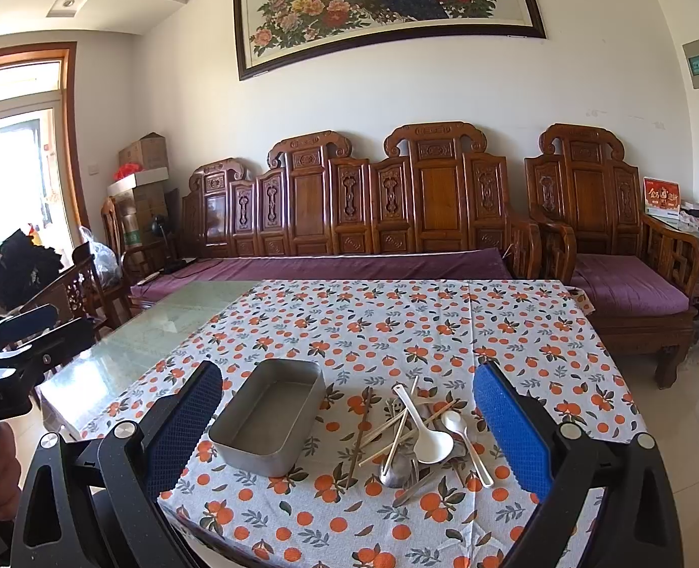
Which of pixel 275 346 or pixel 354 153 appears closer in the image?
pixel 275 346

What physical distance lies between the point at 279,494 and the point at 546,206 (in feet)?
5.076

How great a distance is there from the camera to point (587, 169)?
1.133 meters

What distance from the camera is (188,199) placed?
198.0 centimetres

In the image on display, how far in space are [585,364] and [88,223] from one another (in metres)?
2.749

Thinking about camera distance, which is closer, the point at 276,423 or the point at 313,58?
the point at 276,423

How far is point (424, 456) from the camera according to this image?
36.0 cm

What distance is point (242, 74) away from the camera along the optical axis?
155.3 centimetres

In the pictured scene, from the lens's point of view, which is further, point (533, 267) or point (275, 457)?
point (533, 267)

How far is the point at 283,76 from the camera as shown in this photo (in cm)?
151.4

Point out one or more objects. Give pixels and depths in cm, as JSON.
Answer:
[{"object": "tin", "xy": [269, 417], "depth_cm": 46.9}, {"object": "large white spoon", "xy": [427, 435], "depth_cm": 39.1}, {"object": "smaller white spoon", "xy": [465, 443], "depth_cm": 36.8}, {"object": "metal spoon", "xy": [394, 473], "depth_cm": 33.7}, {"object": "cloth", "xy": [400, 321], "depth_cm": 71.5}]

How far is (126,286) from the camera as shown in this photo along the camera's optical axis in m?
1.641

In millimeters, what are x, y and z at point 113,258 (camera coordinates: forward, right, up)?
(1643, -1582, 167)

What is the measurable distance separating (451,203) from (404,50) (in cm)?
86.8

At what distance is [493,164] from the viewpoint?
131.4 cm

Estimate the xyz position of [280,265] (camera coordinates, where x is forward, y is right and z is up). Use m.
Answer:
(1.596, -0.359, 0.098)

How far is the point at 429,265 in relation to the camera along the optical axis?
52.00 inches

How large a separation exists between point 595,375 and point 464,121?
1.353 meters
